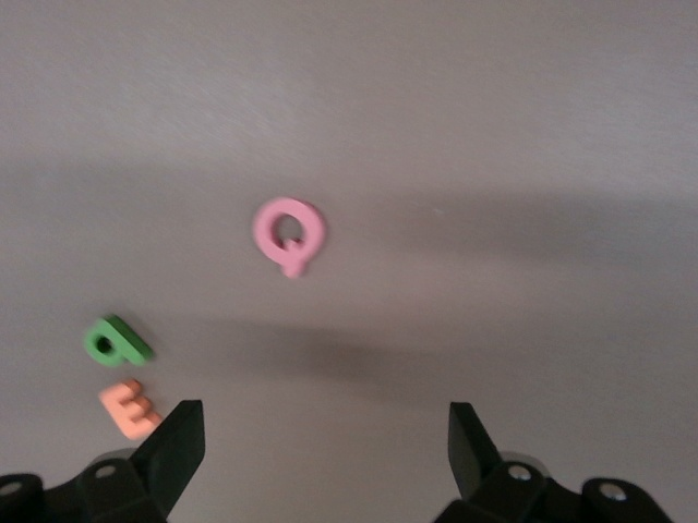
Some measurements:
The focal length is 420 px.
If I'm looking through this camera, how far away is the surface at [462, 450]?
130 mm
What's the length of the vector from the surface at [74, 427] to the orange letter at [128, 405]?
47 mm
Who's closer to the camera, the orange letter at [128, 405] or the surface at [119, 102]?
the surface at [119, 102]
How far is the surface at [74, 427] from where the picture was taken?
255 mm
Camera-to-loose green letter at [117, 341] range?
230 mm
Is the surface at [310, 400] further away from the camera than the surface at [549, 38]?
yes
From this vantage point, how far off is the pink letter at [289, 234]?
216 mm
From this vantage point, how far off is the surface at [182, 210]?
218 mm
